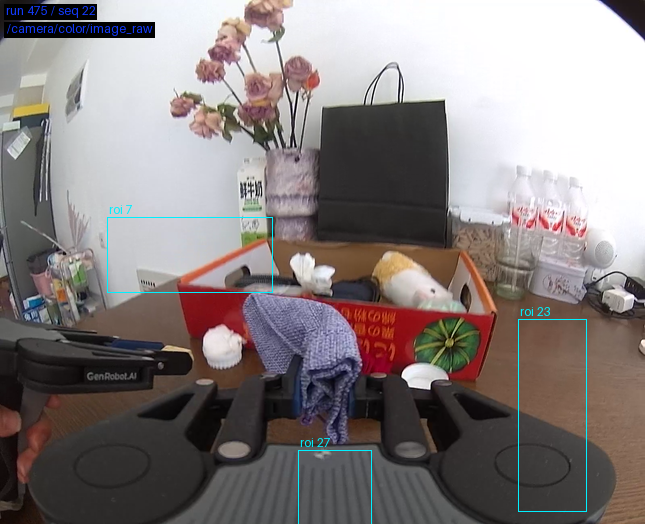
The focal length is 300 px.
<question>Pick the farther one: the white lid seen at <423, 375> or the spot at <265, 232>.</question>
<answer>spot at <265, 232></answer>
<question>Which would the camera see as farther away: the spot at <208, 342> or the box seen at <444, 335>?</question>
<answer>spot at <208, 342></answer>
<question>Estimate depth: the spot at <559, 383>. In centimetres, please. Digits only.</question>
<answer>22.4</answer>
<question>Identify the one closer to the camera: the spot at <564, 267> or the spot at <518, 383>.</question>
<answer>spot at <518, 383></answer>
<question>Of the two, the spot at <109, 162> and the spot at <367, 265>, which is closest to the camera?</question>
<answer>spot at <367, 265></answer>
